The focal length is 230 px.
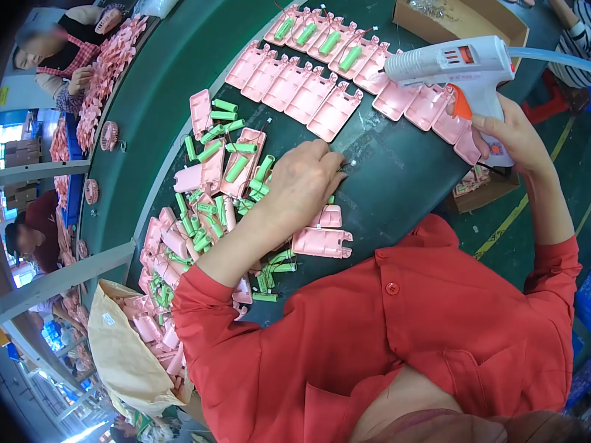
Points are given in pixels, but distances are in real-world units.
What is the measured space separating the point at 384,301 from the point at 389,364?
0.250 feet

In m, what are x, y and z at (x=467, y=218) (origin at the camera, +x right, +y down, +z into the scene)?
(0.875, -0.013, 0.929)

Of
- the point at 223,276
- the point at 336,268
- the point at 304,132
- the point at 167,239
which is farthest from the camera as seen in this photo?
the point at 167,239

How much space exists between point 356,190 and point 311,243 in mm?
110

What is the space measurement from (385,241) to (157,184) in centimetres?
47.9

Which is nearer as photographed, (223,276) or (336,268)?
(223,276)

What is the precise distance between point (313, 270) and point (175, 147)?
1.209 feet

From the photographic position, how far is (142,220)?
1.599ft

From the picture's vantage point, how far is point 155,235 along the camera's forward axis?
1.537 ft

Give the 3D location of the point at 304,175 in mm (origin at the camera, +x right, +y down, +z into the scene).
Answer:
(9, -52, 254)

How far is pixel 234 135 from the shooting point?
363mm

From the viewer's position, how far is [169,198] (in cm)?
44.6

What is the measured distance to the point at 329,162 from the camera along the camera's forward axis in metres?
0.262

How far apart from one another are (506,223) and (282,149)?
4.239 ft

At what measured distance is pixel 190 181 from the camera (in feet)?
1.311

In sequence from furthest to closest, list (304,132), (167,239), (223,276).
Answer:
(167,239) → (304,132) → (223,276)

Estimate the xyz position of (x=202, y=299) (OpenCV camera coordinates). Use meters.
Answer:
(-0.123, 0.102, 0.270)

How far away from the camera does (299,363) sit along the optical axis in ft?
0.585

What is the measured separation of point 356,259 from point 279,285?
0.149 meters

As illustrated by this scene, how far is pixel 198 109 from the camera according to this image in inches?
14.57

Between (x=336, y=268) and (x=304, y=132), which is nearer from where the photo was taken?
(x=304, y=132)

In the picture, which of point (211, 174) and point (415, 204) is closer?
point (415, 204)

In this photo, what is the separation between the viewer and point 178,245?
38.5 cm
